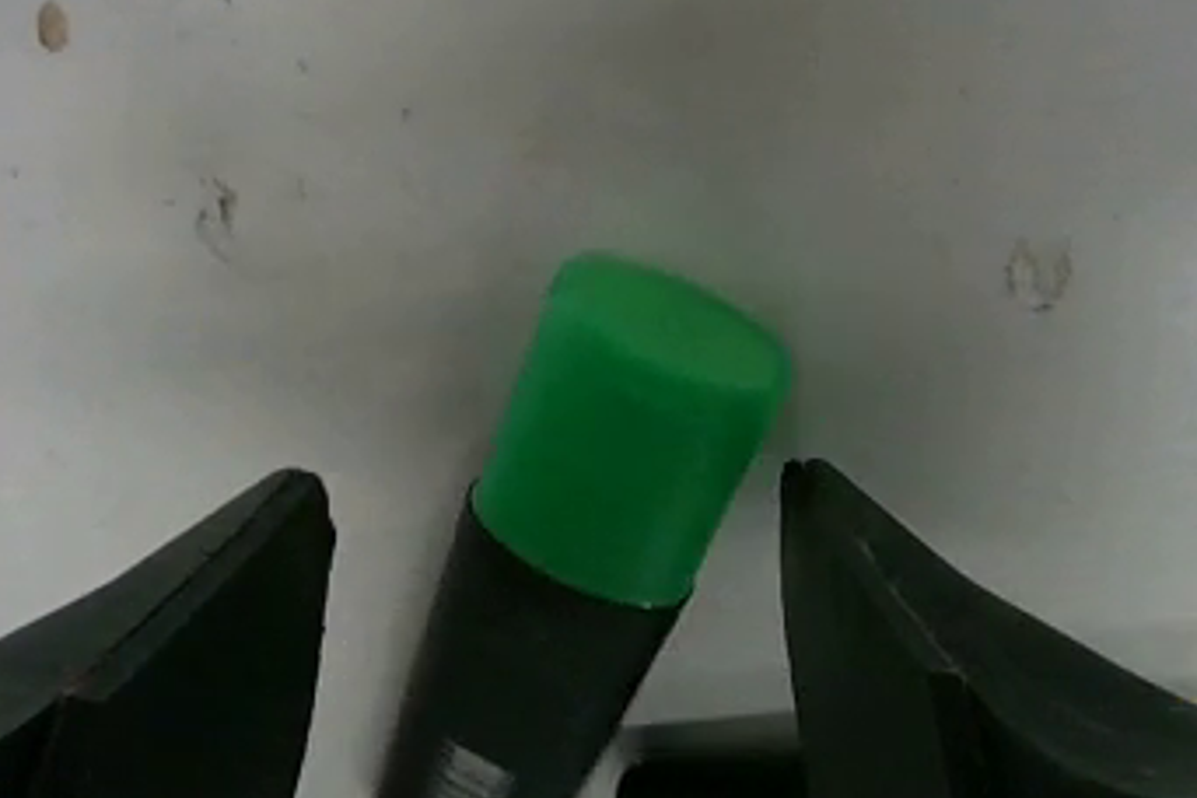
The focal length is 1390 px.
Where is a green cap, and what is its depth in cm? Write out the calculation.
Location: (645, 400)
Edges: (553, 575), (694, 289)
Apparent size = √((694 - 553)² + (575 - 289)²) = 319 px
Real size ≈ 3.2 cm
Depth = focal length · real size / apparent size = 1390 · 3.2 / 319 = 13.9 cm
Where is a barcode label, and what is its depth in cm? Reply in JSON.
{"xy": [467, 796], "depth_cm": 16.1}
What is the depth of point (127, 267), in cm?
16.3
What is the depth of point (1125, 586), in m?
0.147
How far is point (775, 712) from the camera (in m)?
0.170
